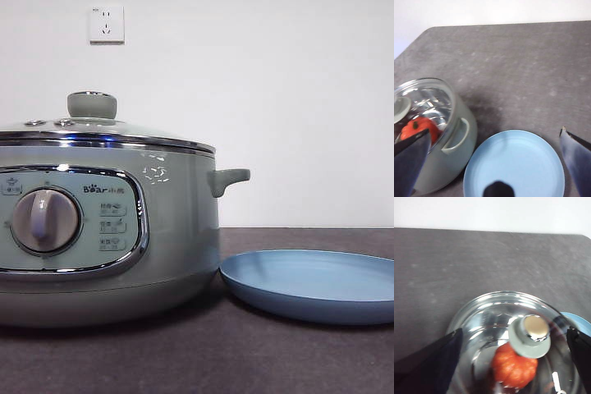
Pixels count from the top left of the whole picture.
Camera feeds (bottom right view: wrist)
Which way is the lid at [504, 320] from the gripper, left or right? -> The lid at [504, 320]? left.
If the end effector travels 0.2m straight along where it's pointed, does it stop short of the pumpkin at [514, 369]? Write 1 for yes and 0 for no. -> 0
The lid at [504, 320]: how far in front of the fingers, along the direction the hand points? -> Approximately 9in.
